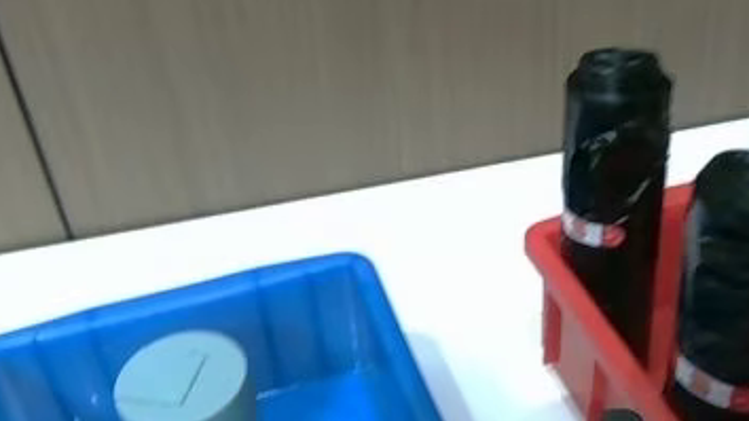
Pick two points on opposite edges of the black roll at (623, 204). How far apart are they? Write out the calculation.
Actual span ≈ 3.9 cm
Edge pixels: (566, 201), (661, 206)
Span in the image = sqrt((661 - 566)^2 + (206 - 201)^2) = 95 px
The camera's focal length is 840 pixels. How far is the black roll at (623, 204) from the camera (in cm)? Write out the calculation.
Distance = focal length * actual span / span in the image = 840 * 3.9 / 95 = 34.5 cm
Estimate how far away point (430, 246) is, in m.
0.51
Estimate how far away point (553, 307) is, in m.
0.39
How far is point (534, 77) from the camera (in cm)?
55.0
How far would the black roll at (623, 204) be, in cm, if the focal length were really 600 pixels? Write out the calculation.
Distance = focal length * actual span / span in the image = 600 * 3.9 / 95 = 24.6 cm
